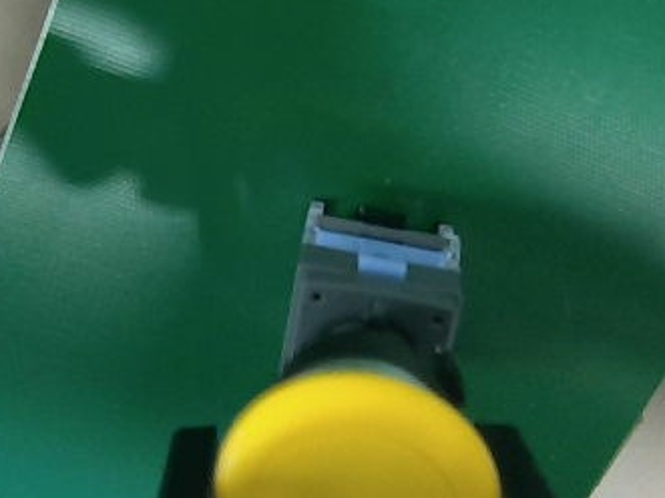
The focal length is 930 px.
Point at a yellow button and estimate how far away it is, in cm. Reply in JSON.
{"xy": [356, 482], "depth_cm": 13.4}
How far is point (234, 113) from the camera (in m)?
0.188
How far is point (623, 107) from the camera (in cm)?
18.6
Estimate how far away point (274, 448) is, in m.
0.135
